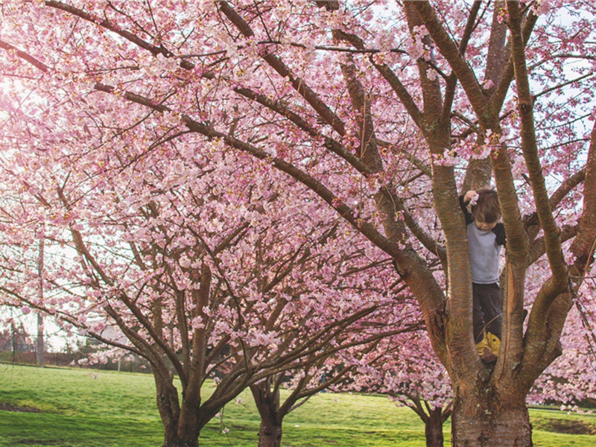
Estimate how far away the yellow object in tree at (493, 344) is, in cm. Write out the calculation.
Endpoints: (489, 332), (497, 356)
Physical size ≈ 21.0 cm
Size in pixels = √((497 − 489)² + (356 − 332)²) = 25 px
Focal length ≈ 540 px
Distance = focal length × physical size / size in pixels = 540 × 21.0 / 25 = 453.6 cm
